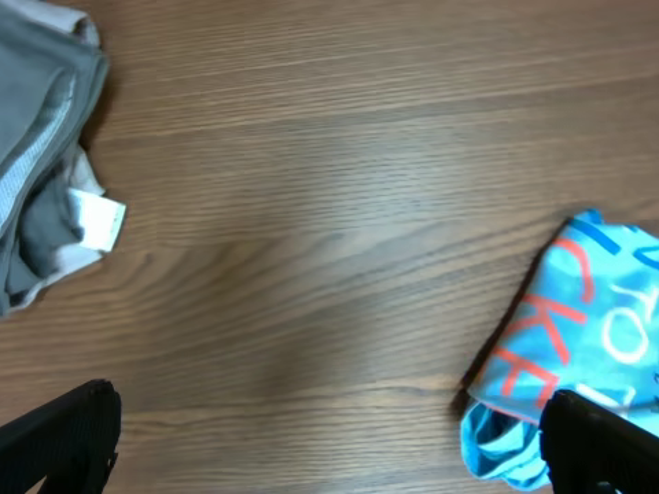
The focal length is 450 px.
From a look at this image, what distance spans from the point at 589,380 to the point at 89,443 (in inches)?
12.03

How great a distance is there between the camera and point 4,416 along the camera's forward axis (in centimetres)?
34.3

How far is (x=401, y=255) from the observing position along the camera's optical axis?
0.348 metres

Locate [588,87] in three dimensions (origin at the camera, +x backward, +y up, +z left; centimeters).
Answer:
(-35.0, 12.7, -20.6)

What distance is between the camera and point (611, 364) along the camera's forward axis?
29.4 centimetres

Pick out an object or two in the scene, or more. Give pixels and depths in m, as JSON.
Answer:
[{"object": "shirt", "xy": [641, 345], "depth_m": 0.299}]

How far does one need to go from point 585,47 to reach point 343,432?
0.360 meters

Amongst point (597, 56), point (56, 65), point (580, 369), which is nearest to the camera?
point (56, 65)

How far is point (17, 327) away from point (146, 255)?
0.373ft

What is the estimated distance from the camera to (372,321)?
34.8 centimetres

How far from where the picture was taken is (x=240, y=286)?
0.346 metres

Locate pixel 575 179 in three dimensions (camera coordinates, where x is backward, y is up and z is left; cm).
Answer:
(-35.0, 5.4, -19.5)

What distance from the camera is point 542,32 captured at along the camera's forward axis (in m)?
0.349

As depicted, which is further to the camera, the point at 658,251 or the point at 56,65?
the point at 658,251

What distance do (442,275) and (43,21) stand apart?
1.086 ft

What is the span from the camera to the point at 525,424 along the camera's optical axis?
12.07 inches

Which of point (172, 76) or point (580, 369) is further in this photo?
point (172, 76)

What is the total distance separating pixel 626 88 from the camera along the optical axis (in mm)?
350
